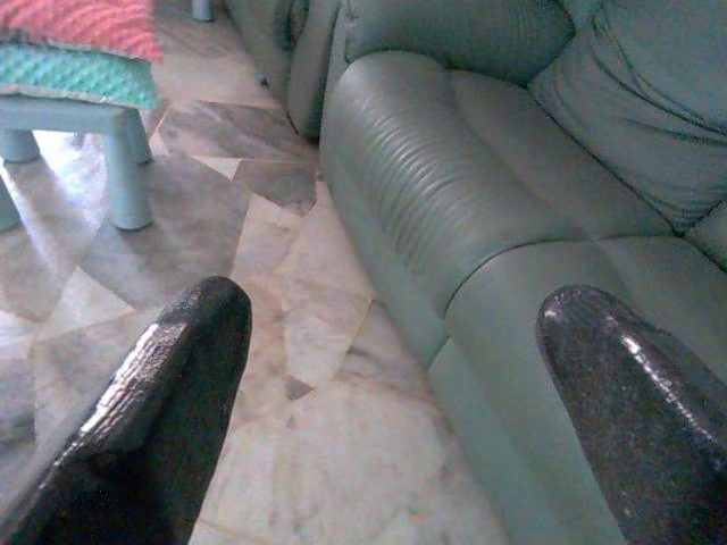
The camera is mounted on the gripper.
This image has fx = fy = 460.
**Question:** Checking: how far is pixel (34, 411) from my camera right now? Round it.
**Answer:** About 0.76 m

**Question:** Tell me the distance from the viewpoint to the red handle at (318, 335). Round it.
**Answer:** No red handle visible

**Question:** Tell which is farther away: the pillows at (80, 45) or pixel (326, 31).
**Answer:** Pixel (326, 31)

**Question:** What's the distance to pixel (638, 491) from the camera position? Round it.
**Answer:** About 0.07 m

